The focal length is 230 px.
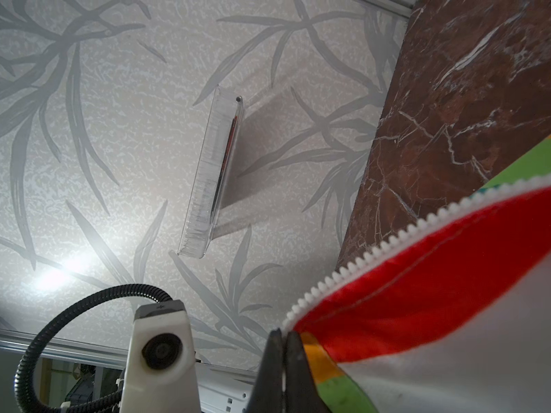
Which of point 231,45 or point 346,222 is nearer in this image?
point 231,45

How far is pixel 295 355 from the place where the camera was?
0.08 meters

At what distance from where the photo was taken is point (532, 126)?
224mm

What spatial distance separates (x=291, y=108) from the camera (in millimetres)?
598

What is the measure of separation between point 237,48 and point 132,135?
1.069 feet

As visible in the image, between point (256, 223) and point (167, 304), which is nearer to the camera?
point (167, 304)

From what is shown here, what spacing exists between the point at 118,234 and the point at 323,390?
67.7cm

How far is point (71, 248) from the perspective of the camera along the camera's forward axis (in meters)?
0.62

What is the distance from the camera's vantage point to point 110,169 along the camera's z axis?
1.958 feet

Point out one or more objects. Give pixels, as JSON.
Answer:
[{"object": "white zipper teeth", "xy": [388, 246]}]

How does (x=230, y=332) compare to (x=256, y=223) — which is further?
(x=230, y=332)

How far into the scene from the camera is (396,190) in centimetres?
42.1

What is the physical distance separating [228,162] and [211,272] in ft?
0.98

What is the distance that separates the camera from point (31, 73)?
55.0 cm

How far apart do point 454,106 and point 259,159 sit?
41.6 cm

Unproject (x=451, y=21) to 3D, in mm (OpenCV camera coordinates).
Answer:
(289, -283, 376)

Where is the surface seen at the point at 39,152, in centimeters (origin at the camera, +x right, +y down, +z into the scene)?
(-57.3, -12.2, 58.0)

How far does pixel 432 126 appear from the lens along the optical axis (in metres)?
0.36
